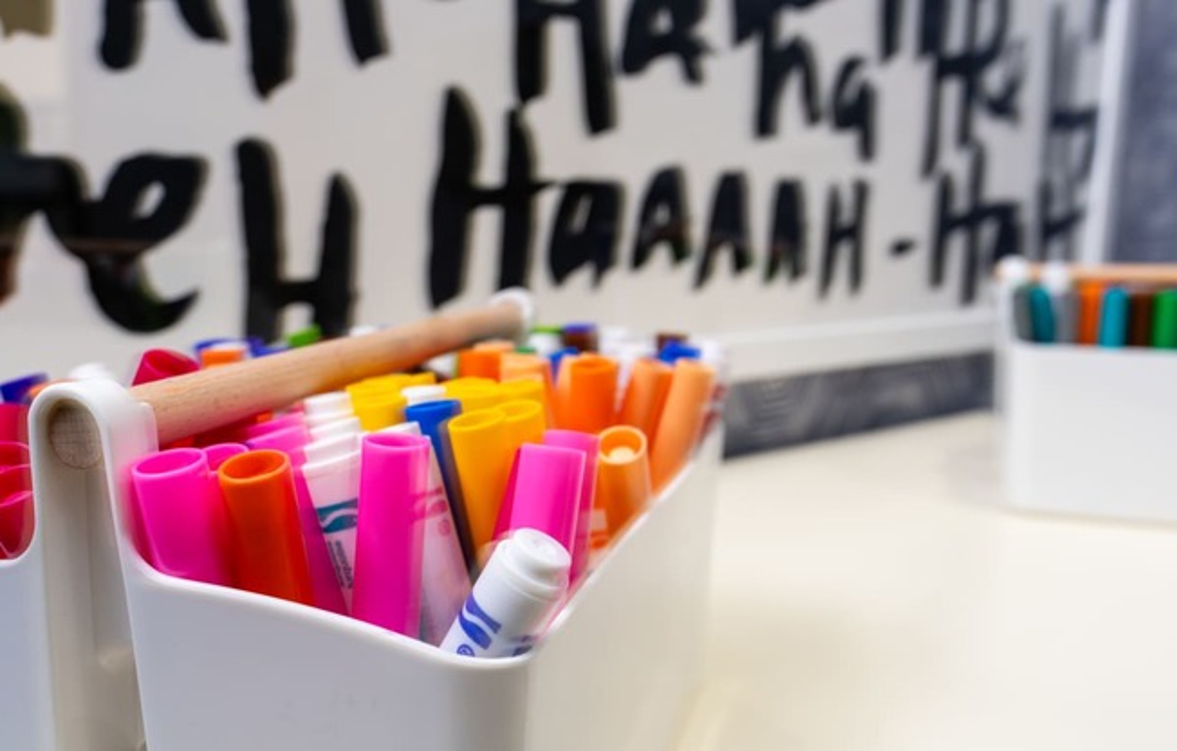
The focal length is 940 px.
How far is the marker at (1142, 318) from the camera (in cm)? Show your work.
Opposite edges: (1143, 291), (1138, 346)
True size parallel to the image plane ≈ 3.4 cm
Size in the image = sqrt((1143 - 1138)^2 + (346 - 291)^2) = 55 px
Distance = focal length * true size / size in the image = 940 * 3.4 / 55 = 58.1 cm
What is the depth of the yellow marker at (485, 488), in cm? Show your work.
Opposite edges: (465, 412), (491, 539)
True size parallel to the image plane ≈ 3.4 cm
Size in the image = sqrt((491 - 465)^2 + (539 - 412)^2) = 130 px
Distance = focal length * true size / size in the image = 940 * 3.4 / 130 = 24.6 cm
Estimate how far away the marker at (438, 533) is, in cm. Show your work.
Opposite edges: (402, 423), (439, 644)
True size parallel to the image plane ≈ 5.5 cm
Size in the image = sqrt((439 - 402)^2 + (644 - 423)^2) = 224 px
Distance = focal length * true size / size in the image = 940 * 5.5 / 224 = 23.1 cm
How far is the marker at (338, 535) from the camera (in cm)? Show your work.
Opposite edges: (310, 459), (347, 610)
True size parallel to the image plane ≈ 3.8 cm
Size in the image = sqrt((347 - 310)^2 + (610 - 459)^2) = 155 px
Distance = focal length * true size / size in the image = 940 * 3.8 / 155 = 23.0 cm
